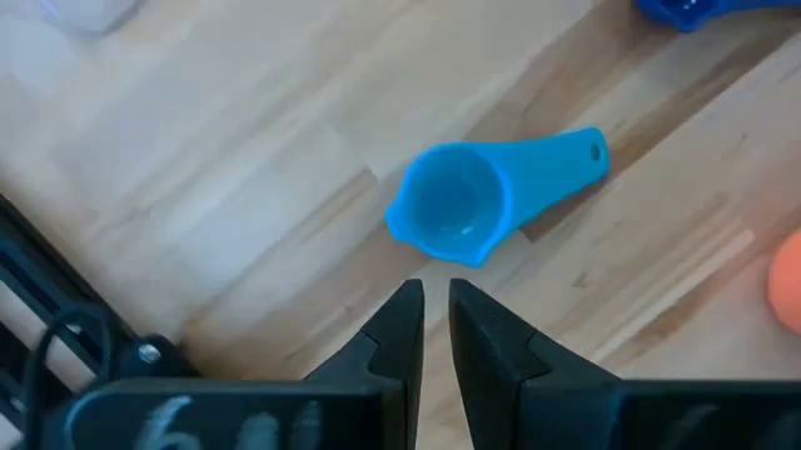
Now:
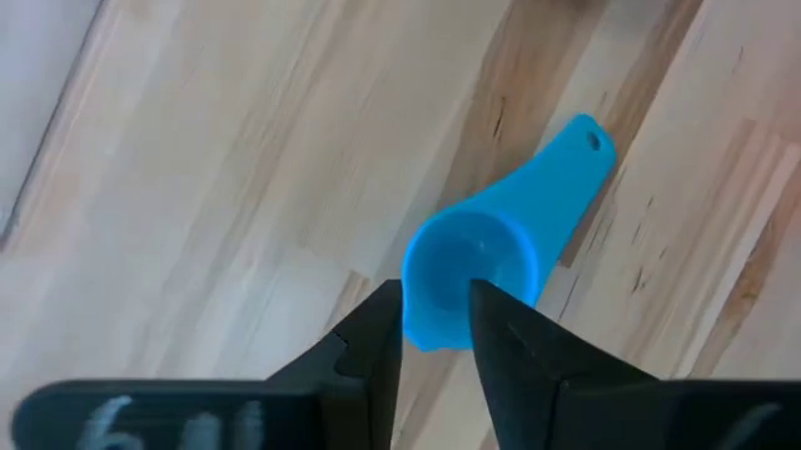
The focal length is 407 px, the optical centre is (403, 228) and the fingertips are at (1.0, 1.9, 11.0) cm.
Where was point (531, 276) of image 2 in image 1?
[498, 230]
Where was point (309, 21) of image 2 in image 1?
out of view
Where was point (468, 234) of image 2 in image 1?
[468, 175]
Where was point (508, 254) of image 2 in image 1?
[490, 204]
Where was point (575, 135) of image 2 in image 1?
[583, 141]
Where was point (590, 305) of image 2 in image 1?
[534, 282]
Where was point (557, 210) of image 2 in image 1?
[542, 187]
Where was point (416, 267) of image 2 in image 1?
[419, 177]
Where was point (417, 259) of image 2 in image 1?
[421, 173]
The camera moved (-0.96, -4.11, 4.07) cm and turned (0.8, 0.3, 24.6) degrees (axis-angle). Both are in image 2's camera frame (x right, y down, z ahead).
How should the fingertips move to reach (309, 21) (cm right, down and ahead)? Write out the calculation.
In image 1: out of view, so can't triangulate
Estimated depth: about 19.0 cm
Right of the camera = (x - centre x) * depth / focal length = (309 - 403) * 19.0 / 407 = -4.4 cm
Down from the camera = (y - centre y) * depth / focal length = (21 - 228) * 19.0 / 407 = -9.7 cm
From the fingertips = (right, down, depth) - fingertips = (-4.4, -9.7, 19.0) - (1.0, 1.9, 11.0) = (-5.4, -11.6, 8.0) cm
Between the fingers? no
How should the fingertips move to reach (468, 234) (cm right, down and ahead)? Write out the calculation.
In image 1: (468, 175)
Lens distortion: small
Corrected for the turn = (468, 175) rotated by (-0.8, -0.3, -24.6) degrees = (439, 159)
Disparity in y = 159 - 234 = -75 px
Pixels from centre = 159 - 228 = -69 px
Depth = (focal length * move down - pixels from centre * move ahead) / disparity = (407 * (-4.11) - (-69) * 4.07) / (-75) = (-1672.77 - (-280.83)) / (-75) = -1391.94 / (-75) = 18.6 cm
Right of the camera = (x - centre x) * depth / focal length = (468 - 403) * 18.6 / 407 = 3.0 cm
Down from the camera = (y - centre y) * depth / focal length = (234 - 228) * 18.6 / 407 = 0.3 cm
From the fingertips = (right, down, depth) - fingertips = (3.0, 0.3, 18.6) - (1.0, 1.9, 11.0) = (2.0, -1.6, 7.6) cm
Between the fingers? no
